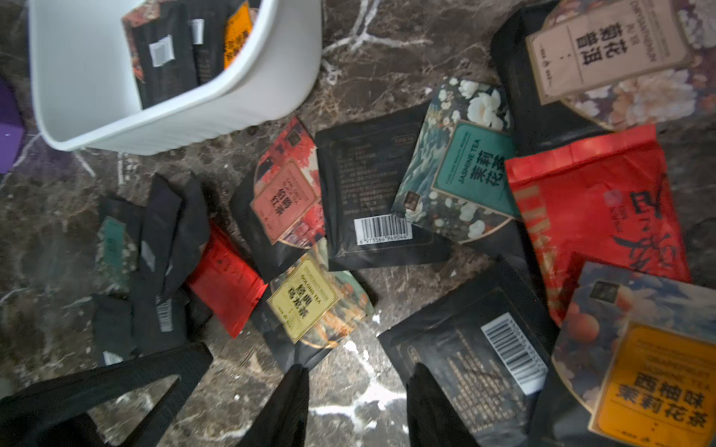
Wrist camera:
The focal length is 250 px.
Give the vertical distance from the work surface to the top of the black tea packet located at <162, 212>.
About 0.016 m

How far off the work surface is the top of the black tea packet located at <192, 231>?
About 0.020 m

